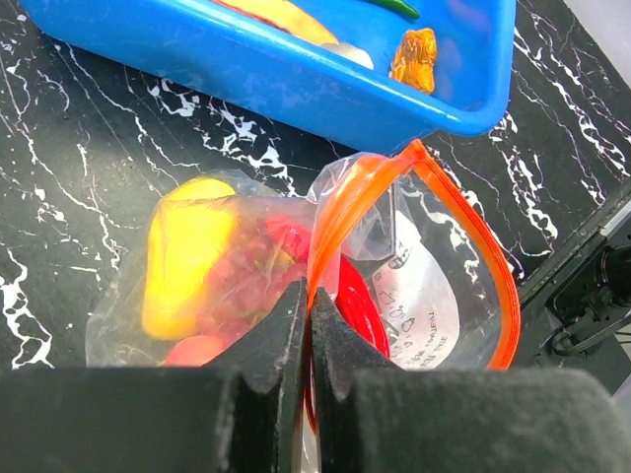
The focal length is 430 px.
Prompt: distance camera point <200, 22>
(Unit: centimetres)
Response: I'd estimate 25.5cm.

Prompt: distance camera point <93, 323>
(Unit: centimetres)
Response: I'd estimate 30.3cm.

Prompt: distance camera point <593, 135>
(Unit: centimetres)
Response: I'd estimate 52.0cm.

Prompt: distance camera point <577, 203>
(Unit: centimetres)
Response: I'd estimate 48.2cm.

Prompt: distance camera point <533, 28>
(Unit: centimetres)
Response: I'd estimate 53.7cm.

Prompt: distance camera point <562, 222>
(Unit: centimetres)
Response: I'd estimate 46.8cm.

